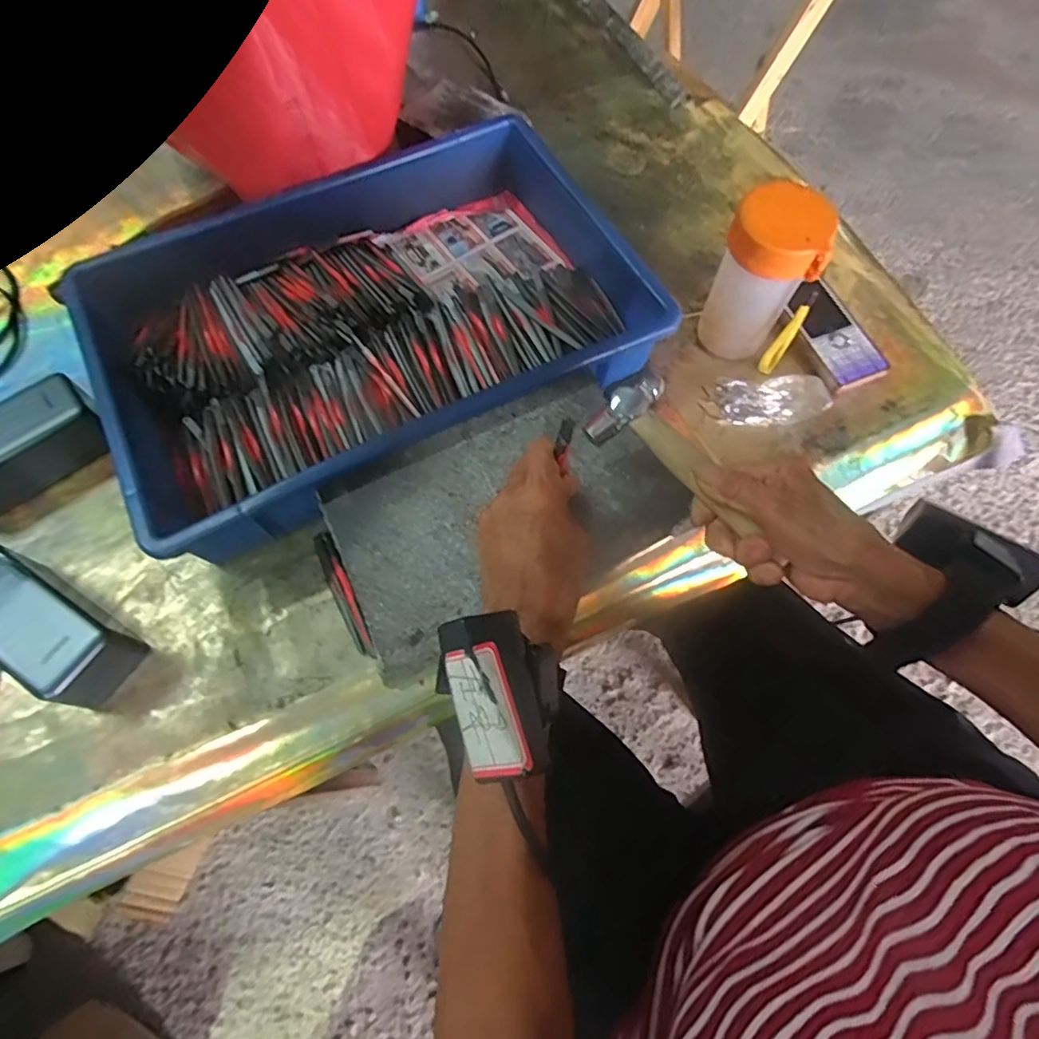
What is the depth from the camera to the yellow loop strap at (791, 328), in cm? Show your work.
Opposite edges: (818, 293), (760, 373)
Actual size across the view ~ 8.2 cm
Apparent size = sqrt((818 - 760)**2 + (373 - 293)**2) = 99 px
Focal length ~ 570 px
Depth = focal length * actual size / apparent size = 570 * 8.2 / 99 = 47.2 cm
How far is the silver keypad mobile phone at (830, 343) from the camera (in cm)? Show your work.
Opposite edges: (800, 286), (874, 379)
Actual size across the view ~ 10.8 cm
Apparent size = sqrt((874 - 800)**2 + (379 - 286)**2) = 119 px
Depth = focal length * actual size / apparent size = 570 * 10.8 / 119 = 51.7 cm
